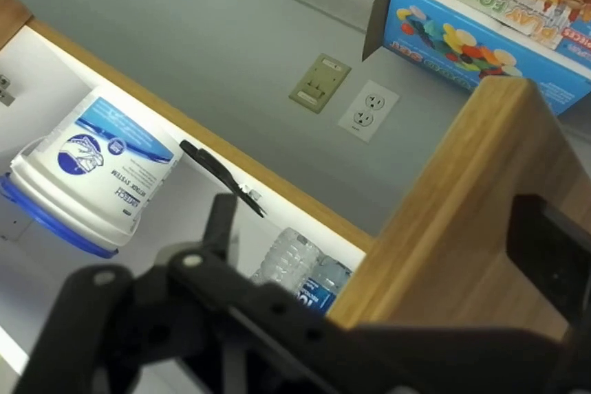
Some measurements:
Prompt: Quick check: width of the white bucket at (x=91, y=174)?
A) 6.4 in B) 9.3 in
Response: A) 6.4 in

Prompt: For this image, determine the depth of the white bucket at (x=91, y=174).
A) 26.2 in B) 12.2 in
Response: A) 26.2 in

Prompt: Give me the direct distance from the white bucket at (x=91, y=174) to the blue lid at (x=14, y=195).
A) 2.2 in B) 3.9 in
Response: B) 3.9 in

